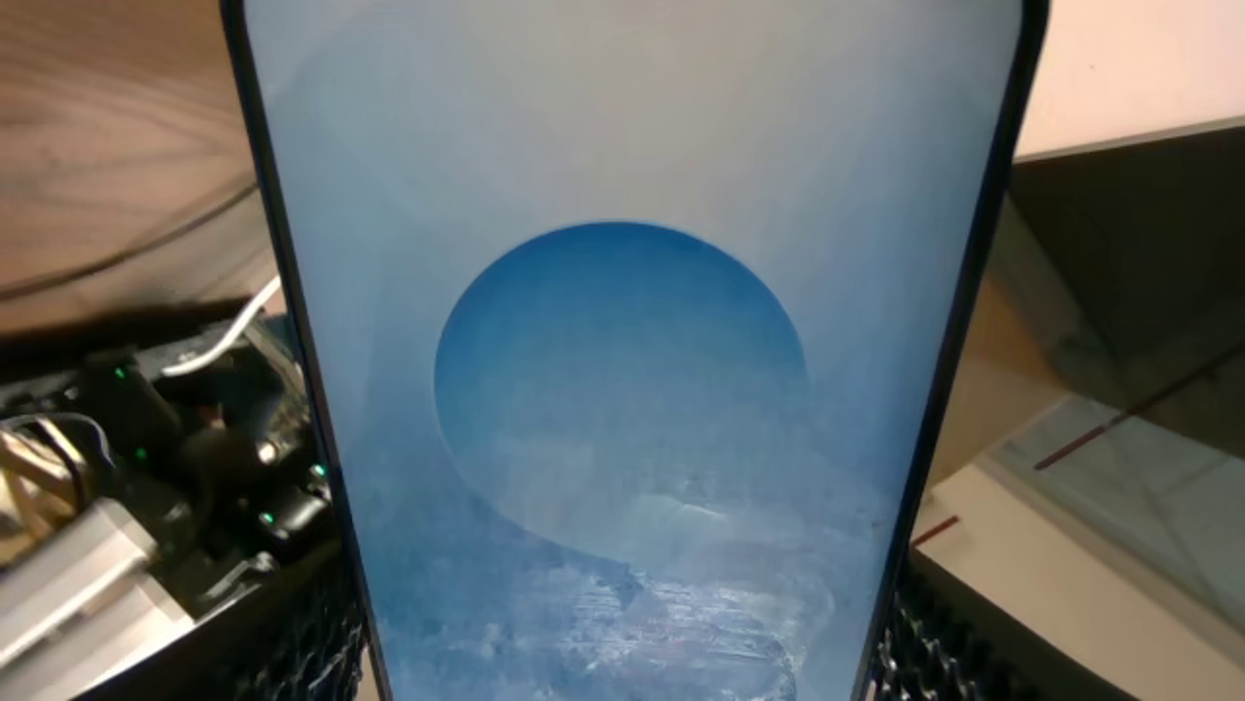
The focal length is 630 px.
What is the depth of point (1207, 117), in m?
0.459
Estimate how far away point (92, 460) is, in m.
0.438
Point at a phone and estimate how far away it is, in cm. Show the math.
Location: (633, 205)
Endpoints: (302, 350), (958, 350)
Apparent size = 958 - 302 = 656 px
Physical size ~ 7.7 cm
Depth = focal length * physical size / apparent size = 630 * 7.7 / 656 = 7.4 cm
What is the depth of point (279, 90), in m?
0.064
